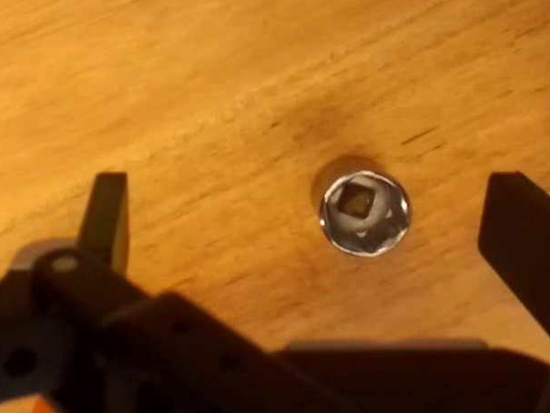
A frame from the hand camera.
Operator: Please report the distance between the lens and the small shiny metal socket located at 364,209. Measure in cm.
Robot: 22.0 centimetres
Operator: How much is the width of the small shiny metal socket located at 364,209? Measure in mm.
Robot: 30 millimetres
